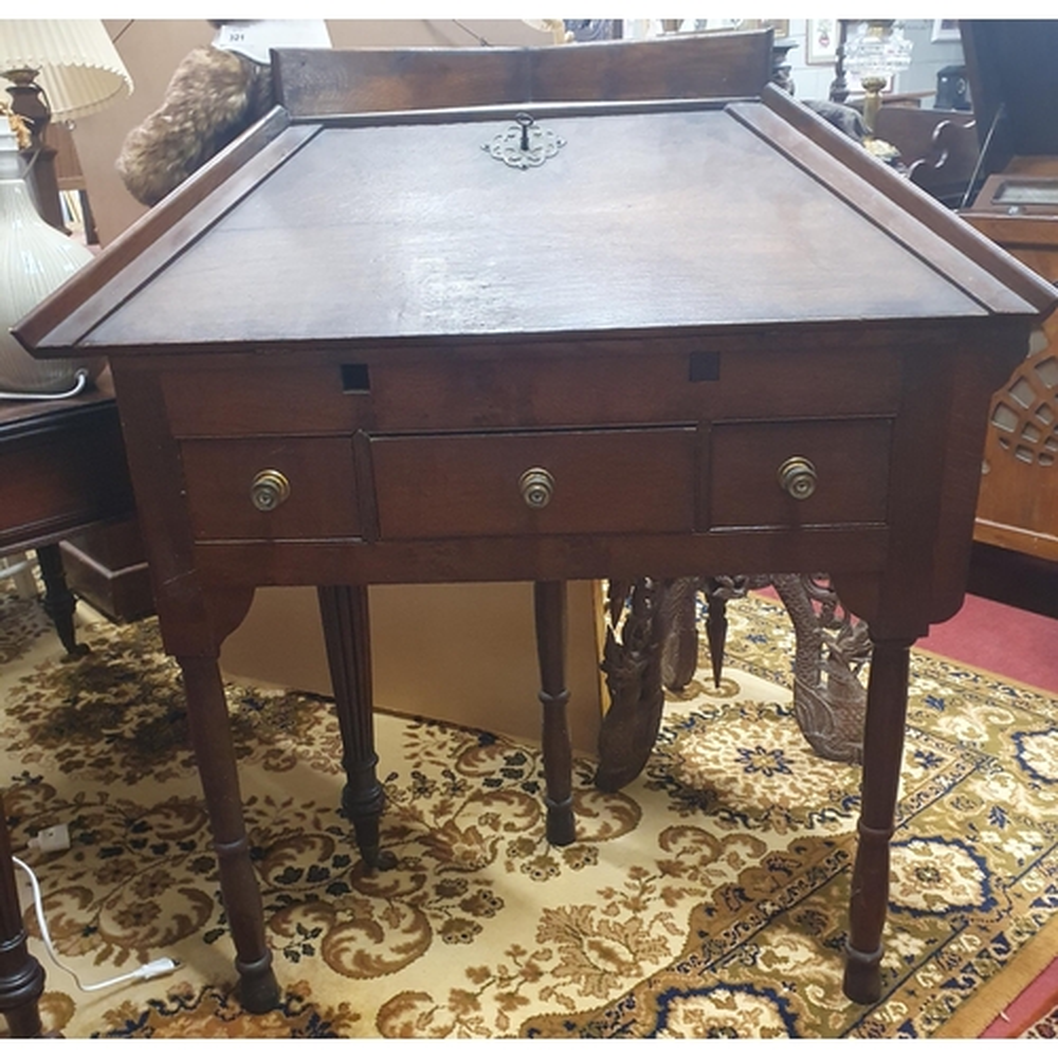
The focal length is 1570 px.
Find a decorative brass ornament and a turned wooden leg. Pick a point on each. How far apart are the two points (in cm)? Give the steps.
Decorative brass ornament: at (525, 144), depth: about 157.1 cm
Turned wooden leg: at (874, 817), depth: about 162.1 cm
Gap across the image: about 77.3 cm
Depth gap = 162.1 - 157.1 = 5.0 cm
Straight-line distance = sqrt(gap across the image^2 + depth gap^2) = sqrt(77.3^2 + 5.0^2) = 77.5 cm
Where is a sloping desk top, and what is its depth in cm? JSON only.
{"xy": [527, 233], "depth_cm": 147.2}
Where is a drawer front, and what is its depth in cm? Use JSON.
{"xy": [502, 496], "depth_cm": 145.4}
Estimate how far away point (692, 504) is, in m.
1.458
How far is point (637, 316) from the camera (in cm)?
137.3
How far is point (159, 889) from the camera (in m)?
1.970
